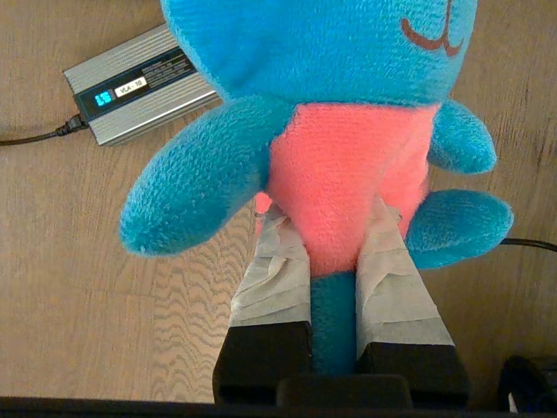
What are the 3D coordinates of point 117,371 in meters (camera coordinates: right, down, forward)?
(-0.251, 0.253, 0.587)

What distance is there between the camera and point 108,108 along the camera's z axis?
47.4cm

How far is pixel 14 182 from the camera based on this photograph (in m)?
0.545

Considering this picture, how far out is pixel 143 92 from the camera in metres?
0.472

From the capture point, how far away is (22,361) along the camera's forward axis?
23.28 inches

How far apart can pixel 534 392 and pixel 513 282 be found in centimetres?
14.6

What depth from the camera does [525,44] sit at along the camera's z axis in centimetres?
49.4

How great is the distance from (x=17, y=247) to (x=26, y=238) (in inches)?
0.82

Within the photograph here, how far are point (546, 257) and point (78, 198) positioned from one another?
680 mm

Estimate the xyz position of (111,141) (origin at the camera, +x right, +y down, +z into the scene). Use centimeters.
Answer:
(-21.4, -8.6, 48.8)

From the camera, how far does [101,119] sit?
0.476m

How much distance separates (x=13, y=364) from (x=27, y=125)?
1.216 feet

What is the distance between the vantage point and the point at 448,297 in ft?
1.793

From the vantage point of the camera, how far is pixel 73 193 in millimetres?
543
